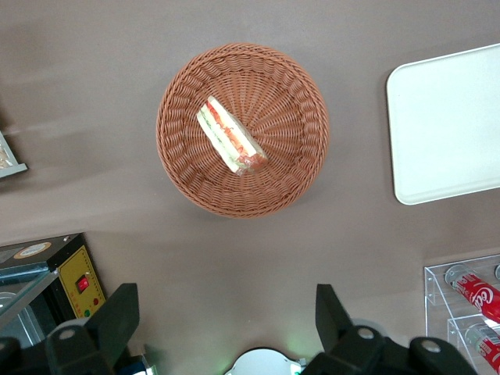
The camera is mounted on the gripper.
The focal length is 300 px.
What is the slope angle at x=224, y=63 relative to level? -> 63 degrees
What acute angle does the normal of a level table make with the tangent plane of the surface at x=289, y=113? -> 86 degrees
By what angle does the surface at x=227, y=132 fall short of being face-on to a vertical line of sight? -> 42 degrees
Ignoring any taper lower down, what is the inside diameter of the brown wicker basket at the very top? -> 10.7 inches
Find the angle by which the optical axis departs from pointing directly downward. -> 16 degrees
